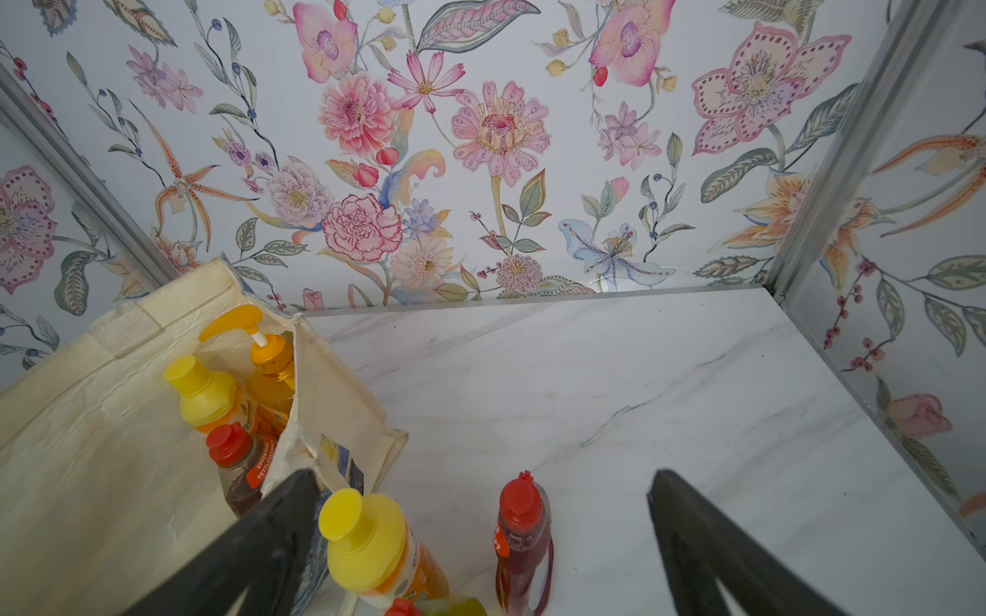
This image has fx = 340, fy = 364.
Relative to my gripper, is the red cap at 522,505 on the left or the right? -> Right
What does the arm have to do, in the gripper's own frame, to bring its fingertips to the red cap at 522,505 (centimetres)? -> 2.6 centimetres right, 13.5 centimetres down, 8.7 centimetres forward
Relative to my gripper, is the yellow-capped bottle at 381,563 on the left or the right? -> Left
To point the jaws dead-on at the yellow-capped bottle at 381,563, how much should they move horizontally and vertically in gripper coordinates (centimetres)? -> 6.6 centimetres left, 15.6 centimetres down
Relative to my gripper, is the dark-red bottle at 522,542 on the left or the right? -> Right
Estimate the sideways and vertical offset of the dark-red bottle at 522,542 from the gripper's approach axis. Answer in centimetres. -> 2.8 centimetres right, 16.9 centimetres down
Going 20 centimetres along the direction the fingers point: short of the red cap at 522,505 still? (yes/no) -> No
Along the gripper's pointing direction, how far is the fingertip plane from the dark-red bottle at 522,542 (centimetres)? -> About 8.4 centimetres
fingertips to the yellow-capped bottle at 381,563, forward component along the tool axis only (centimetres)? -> About 6.4 centimetres
